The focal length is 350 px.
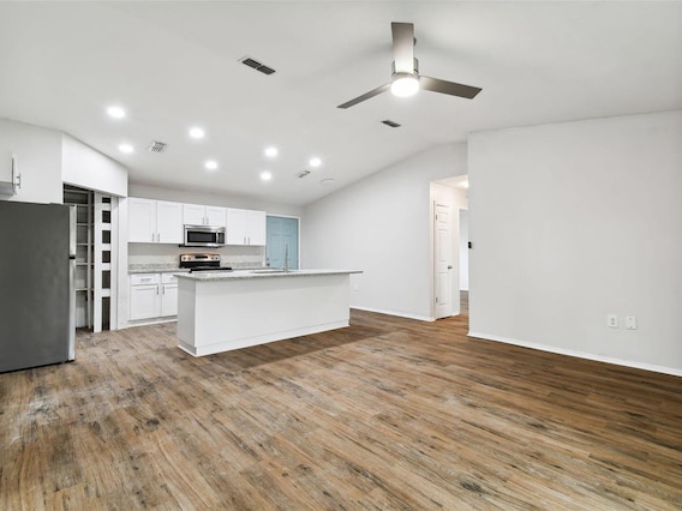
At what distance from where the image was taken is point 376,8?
2.50m

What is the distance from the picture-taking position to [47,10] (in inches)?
97.0

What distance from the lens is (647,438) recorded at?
2.24 metres

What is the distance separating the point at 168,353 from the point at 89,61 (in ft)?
9.98

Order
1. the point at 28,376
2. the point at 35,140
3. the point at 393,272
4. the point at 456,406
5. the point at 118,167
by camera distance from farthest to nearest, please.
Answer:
the point at 393,272 → the point at 118,167 → the point at 35,140 → the point at 28,376 → the point at 456,406

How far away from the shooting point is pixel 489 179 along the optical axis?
475 cm

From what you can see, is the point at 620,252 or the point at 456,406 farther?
the point at 620,252

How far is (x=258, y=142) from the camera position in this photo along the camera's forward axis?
5078mm

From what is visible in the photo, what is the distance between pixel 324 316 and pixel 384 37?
3676 mm

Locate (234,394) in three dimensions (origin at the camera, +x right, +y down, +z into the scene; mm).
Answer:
(-893, 1164, 2943)

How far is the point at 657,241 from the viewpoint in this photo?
3581 mm

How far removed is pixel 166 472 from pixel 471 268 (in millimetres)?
4214

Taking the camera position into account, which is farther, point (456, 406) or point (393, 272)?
point (393, 272)

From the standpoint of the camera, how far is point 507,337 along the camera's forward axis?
180 inches

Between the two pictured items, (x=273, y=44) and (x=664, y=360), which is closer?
(x=273, y=44)

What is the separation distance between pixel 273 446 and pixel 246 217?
18.7 feet

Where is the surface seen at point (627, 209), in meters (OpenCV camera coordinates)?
(3.05, -0.49, 3.74)

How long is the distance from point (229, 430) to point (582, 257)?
406 cm

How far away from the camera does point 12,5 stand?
241 centimetres

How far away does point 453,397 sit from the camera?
2.86 m

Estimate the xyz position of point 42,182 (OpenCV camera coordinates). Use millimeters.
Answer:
(-3501, -851, 4112)

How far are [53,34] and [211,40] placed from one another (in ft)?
3.82

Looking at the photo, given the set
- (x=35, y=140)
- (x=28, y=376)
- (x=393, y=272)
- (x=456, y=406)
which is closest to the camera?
(x=456, y=406)
